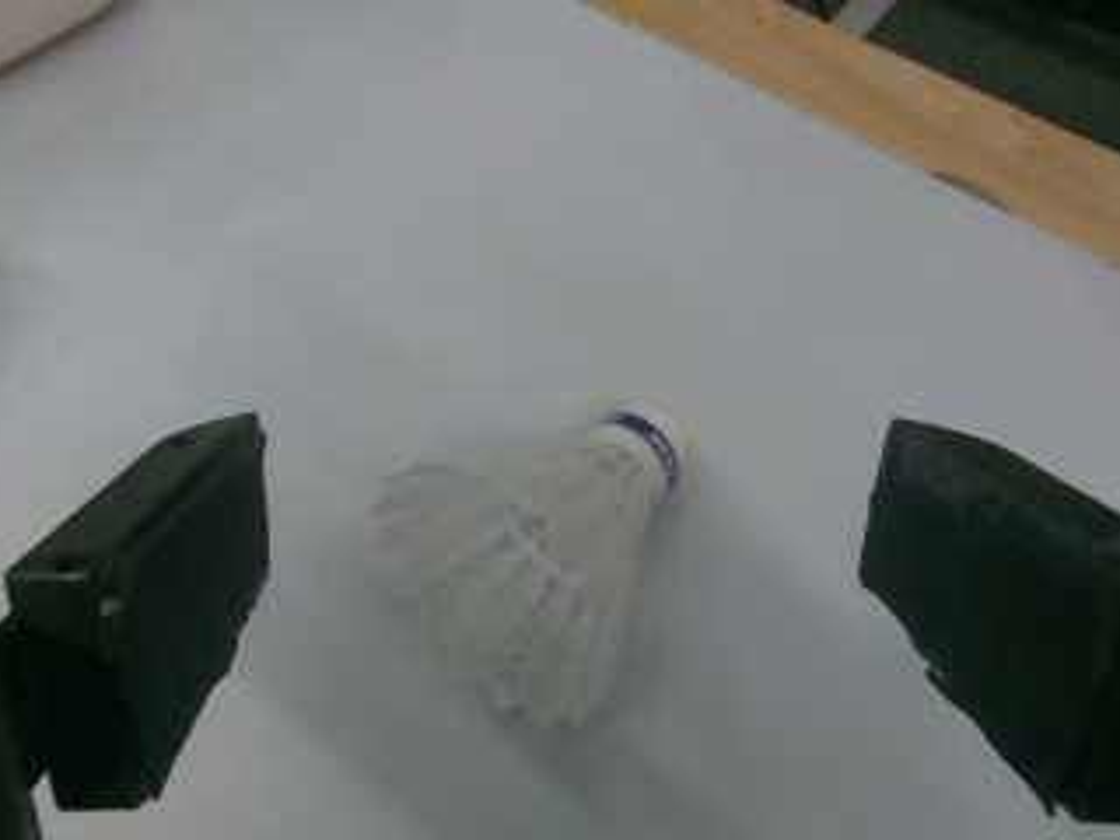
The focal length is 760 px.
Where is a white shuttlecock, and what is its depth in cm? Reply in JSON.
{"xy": [512, 530], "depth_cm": 19.8}
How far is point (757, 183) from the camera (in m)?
0.273
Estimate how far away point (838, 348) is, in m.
0.242
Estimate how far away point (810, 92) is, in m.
0.333
